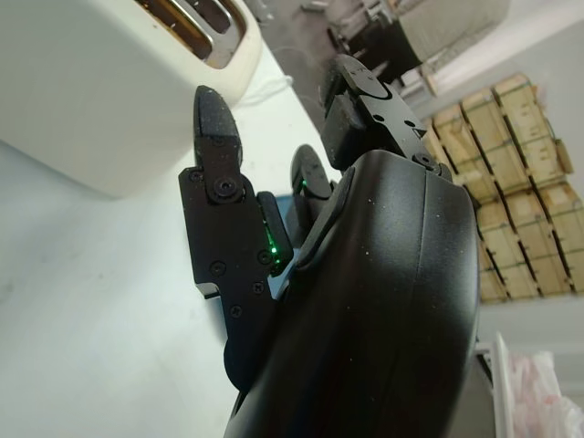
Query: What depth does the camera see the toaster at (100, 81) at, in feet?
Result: 0.5
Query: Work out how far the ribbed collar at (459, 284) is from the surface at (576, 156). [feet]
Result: not in the image
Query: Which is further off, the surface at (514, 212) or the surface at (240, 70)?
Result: surface at (514, 212)
